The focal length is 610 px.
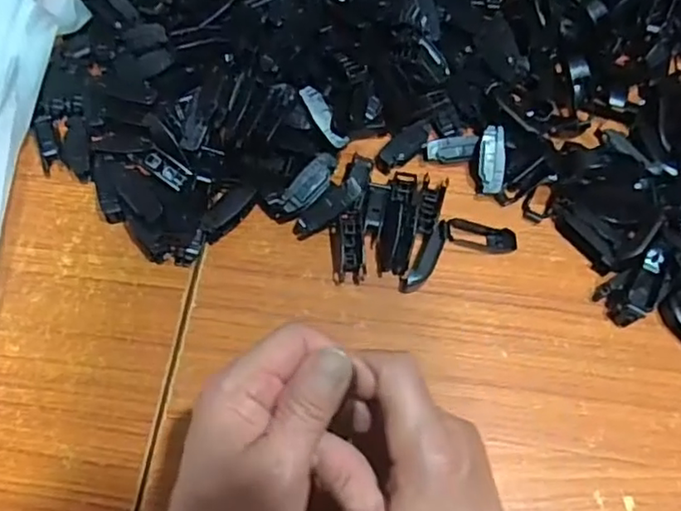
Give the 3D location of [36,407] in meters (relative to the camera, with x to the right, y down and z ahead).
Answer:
(-0.181, 0.091, 0.364)

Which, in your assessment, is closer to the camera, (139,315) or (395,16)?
(139,315)

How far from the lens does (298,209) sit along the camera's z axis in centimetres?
41.1

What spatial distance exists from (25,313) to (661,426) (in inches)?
15.96

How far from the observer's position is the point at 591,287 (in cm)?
42.6

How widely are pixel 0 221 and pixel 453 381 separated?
32.0 centimetres

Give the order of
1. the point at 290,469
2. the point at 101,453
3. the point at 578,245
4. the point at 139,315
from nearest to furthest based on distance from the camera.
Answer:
the point at 290,469, the point at 101,453, the point at 139,315, the point at 578,245

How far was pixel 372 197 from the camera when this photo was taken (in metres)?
0.43

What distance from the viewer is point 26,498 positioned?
34.2 cm

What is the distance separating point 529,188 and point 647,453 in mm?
189

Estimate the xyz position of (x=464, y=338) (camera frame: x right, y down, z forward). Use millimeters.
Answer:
(81, 54, 404)

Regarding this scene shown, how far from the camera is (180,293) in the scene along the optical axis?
403mm

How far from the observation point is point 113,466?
353 millimetres

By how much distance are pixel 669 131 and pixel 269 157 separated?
0.30 metres

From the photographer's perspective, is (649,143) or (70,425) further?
(649,143)

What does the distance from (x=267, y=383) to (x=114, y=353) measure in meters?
0.16

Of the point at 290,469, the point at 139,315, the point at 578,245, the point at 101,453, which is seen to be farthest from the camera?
the point at 578,245

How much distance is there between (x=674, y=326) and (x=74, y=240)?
40.6 cm

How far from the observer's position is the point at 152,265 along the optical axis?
1.343 ft

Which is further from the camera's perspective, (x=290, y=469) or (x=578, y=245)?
(x=578, y=245)

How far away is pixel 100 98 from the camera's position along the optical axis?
0.45m

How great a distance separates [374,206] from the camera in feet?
1.40

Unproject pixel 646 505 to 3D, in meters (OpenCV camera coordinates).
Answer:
(0.178, 0.146, 0.363)
